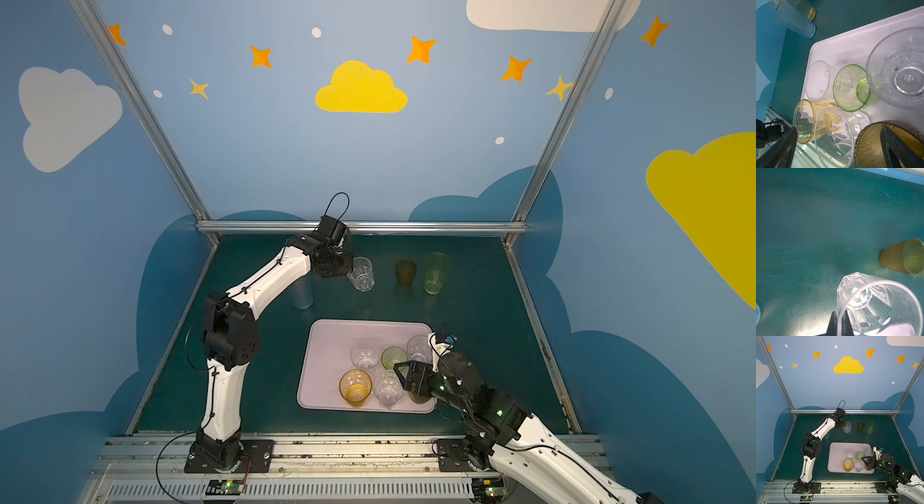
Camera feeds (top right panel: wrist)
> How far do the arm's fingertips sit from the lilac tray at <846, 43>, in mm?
Approx. 240 millimetres
